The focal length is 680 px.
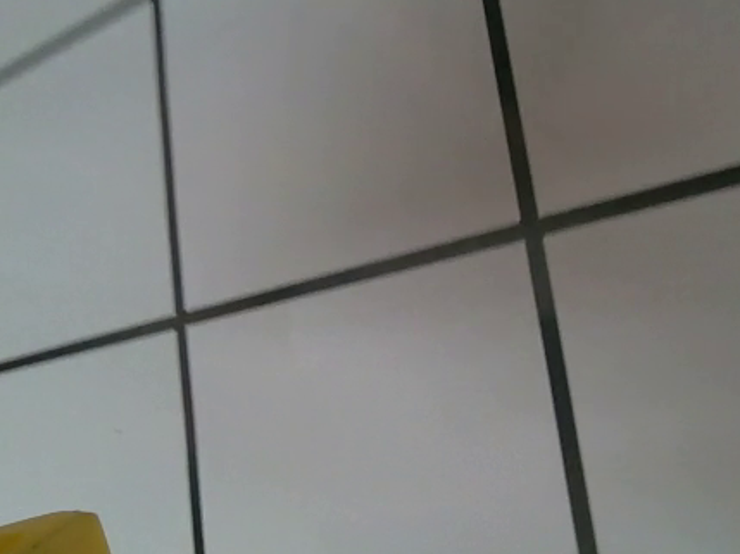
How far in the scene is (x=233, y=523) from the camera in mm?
169

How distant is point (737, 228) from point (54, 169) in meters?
0.20

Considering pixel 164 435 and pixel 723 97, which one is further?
pixel 164 435

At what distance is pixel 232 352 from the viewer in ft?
0.57

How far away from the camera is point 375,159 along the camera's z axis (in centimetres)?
15.8

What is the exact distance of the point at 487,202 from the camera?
0.14 meters

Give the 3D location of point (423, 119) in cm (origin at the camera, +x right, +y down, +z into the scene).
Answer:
(1.2, -3.5, 15.2)

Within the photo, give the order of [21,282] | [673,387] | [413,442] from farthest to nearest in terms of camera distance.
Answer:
1. [21,282]
2. [413,442]
3. [673,387]

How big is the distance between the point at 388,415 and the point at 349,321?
0.02 m

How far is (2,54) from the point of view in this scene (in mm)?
245

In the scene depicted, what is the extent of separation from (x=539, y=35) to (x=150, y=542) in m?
0.16

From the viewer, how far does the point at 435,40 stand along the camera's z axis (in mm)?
153

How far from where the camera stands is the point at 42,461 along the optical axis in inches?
8.28

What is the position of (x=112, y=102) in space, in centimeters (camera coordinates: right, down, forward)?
(-7.6, -5.2, 21.0)

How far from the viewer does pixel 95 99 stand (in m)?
0.21

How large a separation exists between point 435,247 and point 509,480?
5.1cm

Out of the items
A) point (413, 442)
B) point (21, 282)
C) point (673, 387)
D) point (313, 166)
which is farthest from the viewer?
point (21, 282)

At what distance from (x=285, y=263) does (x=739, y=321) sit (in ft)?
0.33

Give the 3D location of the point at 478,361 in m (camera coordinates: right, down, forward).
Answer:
(0.023, 0.017, 0.139)

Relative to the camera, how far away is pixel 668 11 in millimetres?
126

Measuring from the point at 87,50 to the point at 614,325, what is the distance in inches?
7.17

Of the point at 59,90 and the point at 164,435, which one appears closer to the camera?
the point at 164,435

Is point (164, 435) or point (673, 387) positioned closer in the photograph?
point (673, 387)
